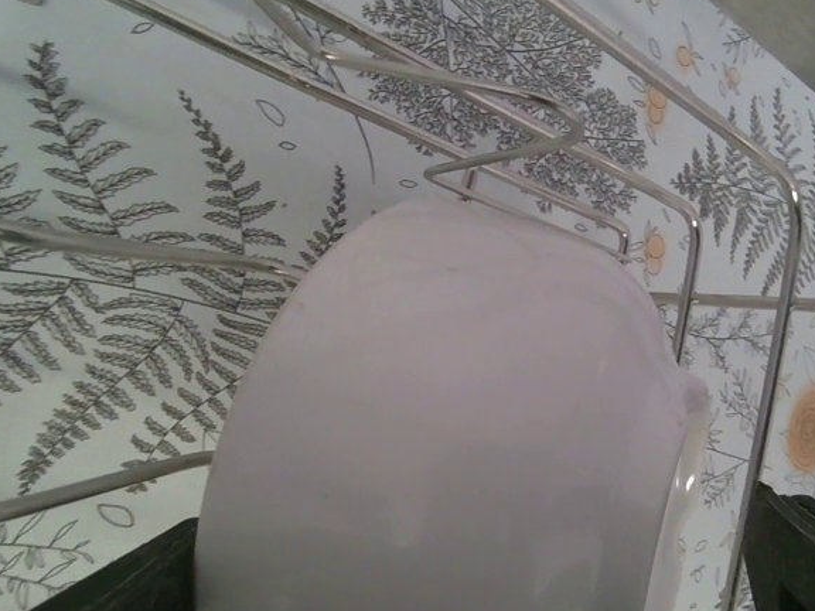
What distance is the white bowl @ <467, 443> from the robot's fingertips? Around 0.026 metres to the white bowl @ <467, 443>.
